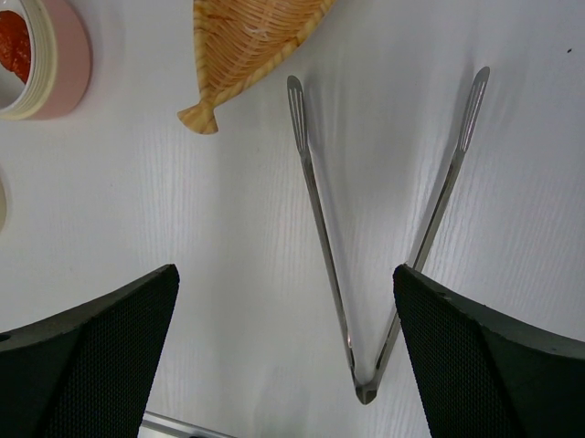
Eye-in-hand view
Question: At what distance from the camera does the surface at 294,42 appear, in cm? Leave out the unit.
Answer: 23.7

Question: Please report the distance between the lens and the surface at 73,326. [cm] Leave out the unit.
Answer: 8.4

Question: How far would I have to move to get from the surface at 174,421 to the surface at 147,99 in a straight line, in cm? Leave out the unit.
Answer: 33.9

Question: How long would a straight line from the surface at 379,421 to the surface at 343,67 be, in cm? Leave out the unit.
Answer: 31.0

